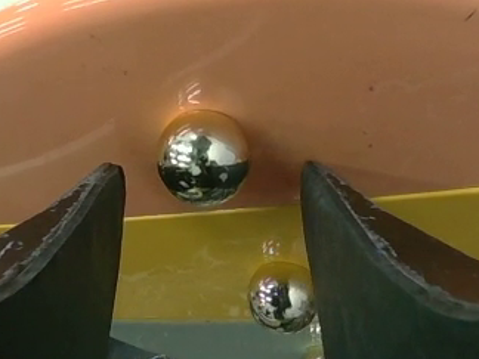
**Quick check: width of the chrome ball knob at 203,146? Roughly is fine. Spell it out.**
two centimetres

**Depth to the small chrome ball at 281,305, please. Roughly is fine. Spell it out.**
seventeen centimetres

